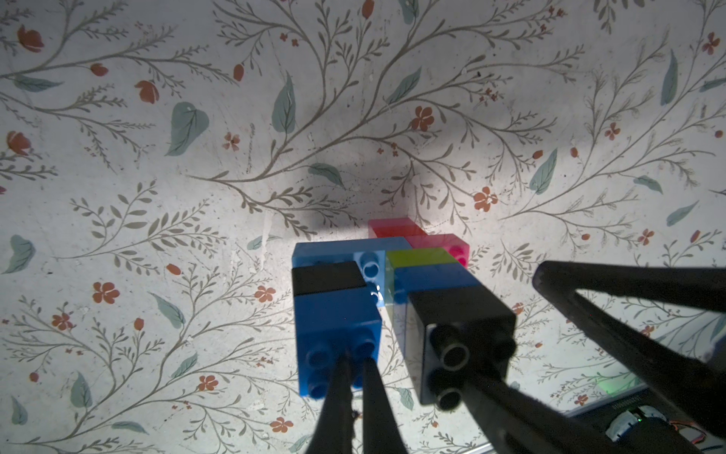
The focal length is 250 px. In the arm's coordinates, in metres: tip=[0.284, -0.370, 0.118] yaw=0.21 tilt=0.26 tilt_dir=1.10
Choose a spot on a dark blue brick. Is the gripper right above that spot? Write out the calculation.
Dark blue brick: at (338, 326)
Where the gripper would land: (340, 261)
Error right in the picture: about -0.009 m
Error up in the picture: about 0.020 m, ignoring height (the point only appears below the landing spot because of the viewpoint)
Picture right, in the arm's axes = (cos(yaw), sin(yaw)) = (cos(0.21), sin(0.21)) = (0.978, 0.208)
Picture up, in the arm's axes = (-sin(yaw), cos(yaw)) = (-0.208, 0.978)
Move = error right * picture right + error up * picture up = -0.009 * (0.978, 0.208) + 0.020 * (-0.208, 0.978) = (-0.013, 0.018) m
New position = tip + move = (0.284, -0.370) + (-0.013, 0.018) = (0.271, -0.352) m
Distance to move = sqrt((-0.013)^2 + 0.018^2) = 0.022 m
Lined up (within 0.02 m)? 0.022 >= 0.02, so no
